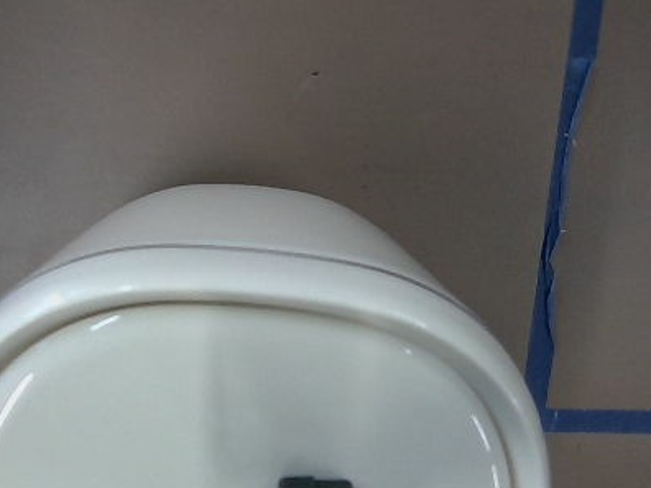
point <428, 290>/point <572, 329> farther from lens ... point <572, 329>
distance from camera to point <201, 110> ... 265 mm
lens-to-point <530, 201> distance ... 283 mm
